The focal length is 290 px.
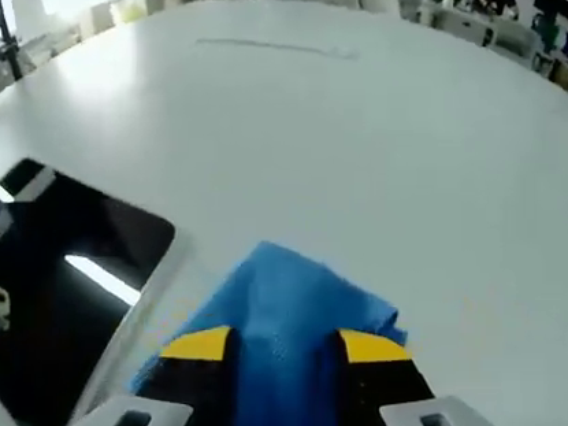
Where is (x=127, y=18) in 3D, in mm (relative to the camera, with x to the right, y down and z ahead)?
(-2102, -2636, 2843)

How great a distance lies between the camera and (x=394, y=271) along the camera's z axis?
0.496 ft

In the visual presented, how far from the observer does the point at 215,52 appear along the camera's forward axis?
383mm

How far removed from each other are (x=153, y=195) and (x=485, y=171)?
10.90 inches

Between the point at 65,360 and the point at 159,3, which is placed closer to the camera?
the point at 65,360

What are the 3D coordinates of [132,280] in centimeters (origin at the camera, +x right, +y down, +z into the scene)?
(-8.0, 3.6, 13.5)

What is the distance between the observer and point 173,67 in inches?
13.54

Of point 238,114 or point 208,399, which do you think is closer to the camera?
point 208,399

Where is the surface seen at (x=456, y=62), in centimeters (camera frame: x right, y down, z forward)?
(36.0, -30.5, 45.9)

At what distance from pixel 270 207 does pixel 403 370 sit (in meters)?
0.125

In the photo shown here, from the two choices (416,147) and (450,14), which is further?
(450,14)

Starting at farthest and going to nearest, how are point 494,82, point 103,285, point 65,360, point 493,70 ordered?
point 493,70
point 494,82
point 103,285
point 65,360

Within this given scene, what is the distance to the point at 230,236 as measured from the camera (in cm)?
16.4

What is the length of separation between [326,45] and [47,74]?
0.570 metres

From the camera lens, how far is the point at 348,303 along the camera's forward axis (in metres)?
0.116

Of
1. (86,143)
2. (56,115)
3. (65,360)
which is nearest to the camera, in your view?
(65,360)

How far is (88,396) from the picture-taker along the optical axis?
91 mm

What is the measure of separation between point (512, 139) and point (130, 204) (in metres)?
0.406

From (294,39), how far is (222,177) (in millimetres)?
379

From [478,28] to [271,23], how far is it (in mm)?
2473

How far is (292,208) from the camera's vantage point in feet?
0.589

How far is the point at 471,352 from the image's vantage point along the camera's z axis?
11.7 centimetres

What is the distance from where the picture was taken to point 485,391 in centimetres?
10.2
